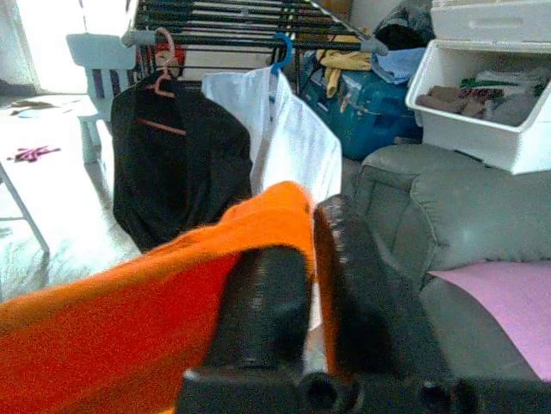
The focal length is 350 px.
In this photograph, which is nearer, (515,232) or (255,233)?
(255,233)

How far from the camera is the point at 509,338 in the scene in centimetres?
59.8

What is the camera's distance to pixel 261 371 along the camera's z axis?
6.2 centimetres

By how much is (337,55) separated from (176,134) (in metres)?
0.68

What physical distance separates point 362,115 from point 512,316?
2.124ft

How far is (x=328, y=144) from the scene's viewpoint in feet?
2.44

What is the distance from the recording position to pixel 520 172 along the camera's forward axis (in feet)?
2.85

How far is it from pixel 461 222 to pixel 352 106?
1.637 ft

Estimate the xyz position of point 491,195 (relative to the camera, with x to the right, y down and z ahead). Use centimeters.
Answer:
(48.7, -1.6, 79.2)

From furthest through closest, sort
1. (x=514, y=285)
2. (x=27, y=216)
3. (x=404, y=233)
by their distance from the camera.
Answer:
1. (x=27, y=216)
2. (x=404, y=233)
3. (x=514, y=285)

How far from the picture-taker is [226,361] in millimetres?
66

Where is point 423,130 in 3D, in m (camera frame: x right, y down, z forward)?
(0.437, -0.214, 1.042)

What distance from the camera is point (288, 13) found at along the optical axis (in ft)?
3.09

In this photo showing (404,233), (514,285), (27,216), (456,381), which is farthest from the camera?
(27,216)

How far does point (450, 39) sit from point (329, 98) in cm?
40.0

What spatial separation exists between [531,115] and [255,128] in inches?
24.24

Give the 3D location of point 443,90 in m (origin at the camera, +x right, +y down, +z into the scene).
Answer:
(0.472, -0.317, 0.986)

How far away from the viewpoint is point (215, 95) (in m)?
0.82

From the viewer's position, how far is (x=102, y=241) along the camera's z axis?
1273 mm

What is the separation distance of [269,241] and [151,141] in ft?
2.45

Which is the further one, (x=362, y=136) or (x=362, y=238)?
(x=362, y=136)

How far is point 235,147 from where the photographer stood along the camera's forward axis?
0.67 m

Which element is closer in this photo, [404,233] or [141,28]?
[141,28]
